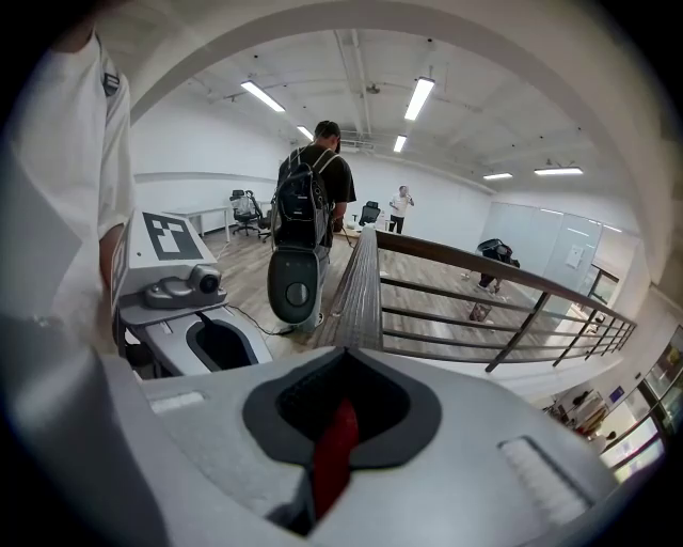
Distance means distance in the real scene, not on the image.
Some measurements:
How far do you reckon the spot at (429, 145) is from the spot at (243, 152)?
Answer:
About 533 centimetres
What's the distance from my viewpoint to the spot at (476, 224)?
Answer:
About 484 centimetres
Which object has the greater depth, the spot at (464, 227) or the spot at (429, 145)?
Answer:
The spot at (464, 227)
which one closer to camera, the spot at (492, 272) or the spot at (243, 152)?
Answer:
The spot at (492, 272)
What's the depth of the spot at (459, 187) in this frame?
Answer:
About 459 centimetres
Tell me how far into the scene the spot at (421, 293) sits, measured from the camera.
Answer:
About 219 centimetres
